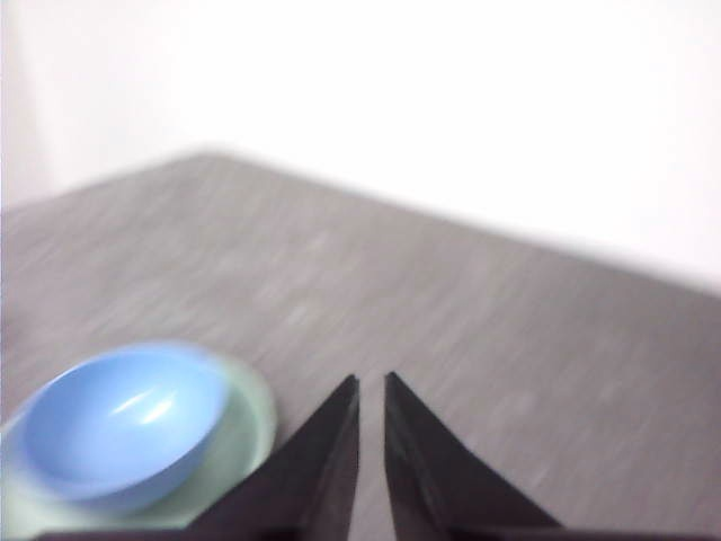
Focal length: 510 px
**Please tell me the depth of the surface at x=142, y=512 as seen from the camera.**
0.340 meters

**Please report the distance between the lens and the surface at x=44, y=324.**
0.528 meters

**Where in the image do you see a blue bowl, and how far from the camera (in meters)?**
x=118, y=419, 0.401 meters

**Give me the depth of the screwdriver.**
not visible

